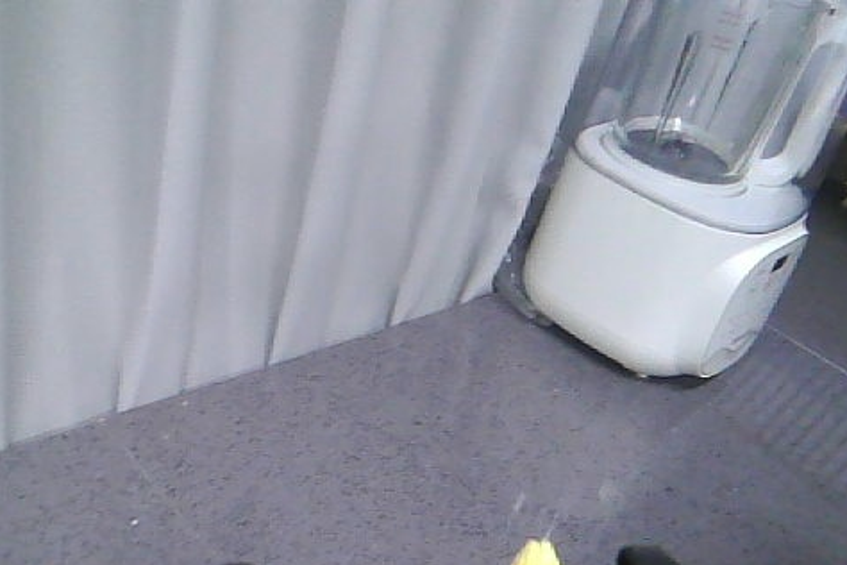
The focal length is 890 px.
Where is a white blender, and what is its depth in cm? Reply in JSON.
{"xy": [665, 249], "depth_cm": 73.8}
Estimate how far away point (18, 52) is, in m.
0.439
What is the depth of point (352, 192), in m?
0.669
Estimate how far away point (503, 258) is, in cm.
84.8
